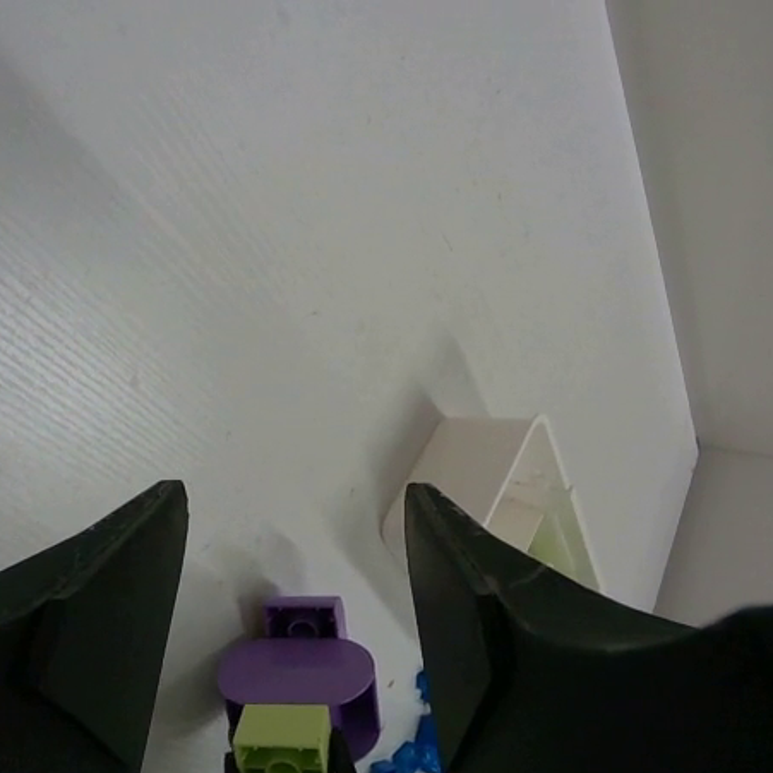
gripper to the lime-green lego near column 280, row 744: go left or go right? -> From what I can see, left.
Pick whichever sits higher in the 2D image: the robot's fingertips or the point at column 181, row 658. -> In the 2D image, the robot's fingertips appear higher than the point at column 181, row 658.
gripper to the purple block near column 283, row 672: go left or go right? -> From what I can see, left.
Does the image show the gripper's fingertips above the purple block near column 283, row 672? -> Yes.
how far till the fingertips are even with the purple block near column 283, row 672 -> About 6 millimetres.
